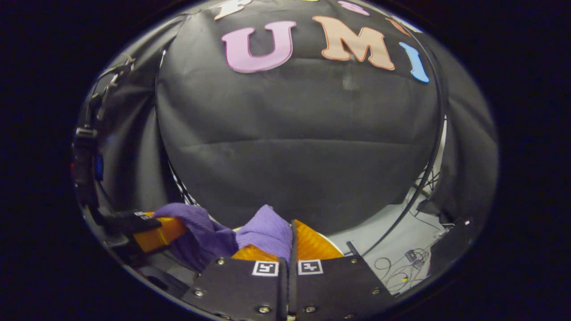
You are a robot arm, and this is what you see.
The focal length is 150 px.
1. Of the spot at x=266, y=247 and the spot at x=337, y=67, which is a longer way from the camera?
the spot at x=337, y=67
2. Of the spot at x=280, y=137 and the spot at x=274, y=189, which is a longer way from the camera?
the spot at x=274, y=189
3. Of the spot at x=195, y=169 and the spot at x=382, y=111, which is a longer way from the camera?
the spot at x=195, y=169
4. How much distance separates the camera from the spot at x=239, y=214?
63 cm
